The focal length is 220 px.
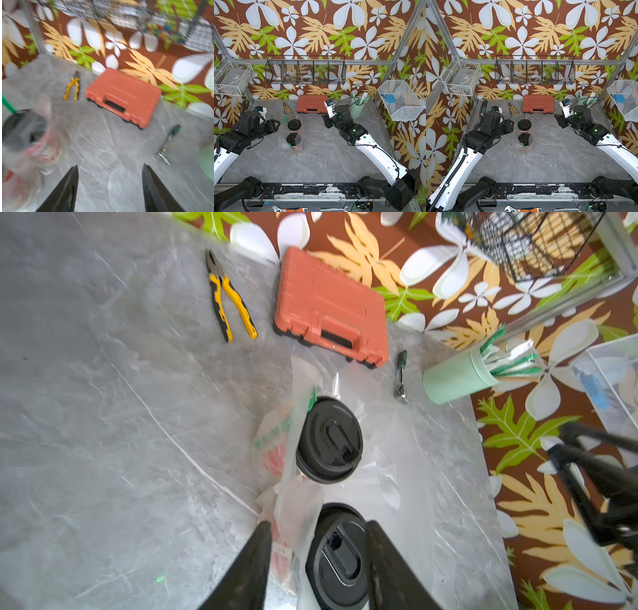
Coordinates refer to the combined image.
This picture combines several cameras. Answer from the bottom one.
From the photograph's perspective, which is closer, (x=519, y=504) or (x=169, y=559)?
(x=169, y=559)

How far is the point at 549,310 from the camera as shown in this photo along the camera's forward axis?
0.640 meters

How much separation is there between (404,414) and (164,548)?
0.524 metres

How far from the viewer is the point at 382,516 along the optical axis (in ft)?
1.472

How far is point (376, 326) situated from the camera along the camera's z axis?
52.5 centimetres

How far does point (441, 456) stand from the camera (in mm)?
594

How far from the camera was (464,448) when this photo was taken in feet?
2.156

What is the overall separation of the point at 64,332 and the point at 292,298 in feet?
1.084

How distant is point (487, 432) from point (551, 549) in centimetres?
31.9

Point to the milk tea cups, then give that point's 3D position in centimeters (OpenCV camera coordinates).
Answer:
[340, 560], at (2.0, 12.5, 19.7)

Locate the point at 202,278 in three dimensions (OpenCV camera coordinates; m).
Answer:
(-0.210, -0.225, 0.410)

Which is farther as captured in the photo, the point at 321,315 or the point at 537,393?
the point at 537,393

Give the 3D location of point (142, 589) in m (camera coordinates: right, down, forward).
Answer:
(-0.206, 0.199, 0.262)

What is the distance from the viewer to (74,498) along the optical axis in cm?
25.7

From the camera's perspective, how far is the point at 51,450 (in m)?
0.259

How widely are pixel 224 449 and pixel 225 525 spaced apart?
4.01 inches

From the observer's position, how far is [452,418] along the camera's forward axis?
67.4 centimetres

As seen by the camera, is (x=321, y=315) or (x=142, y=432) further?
(x=321, y=315)
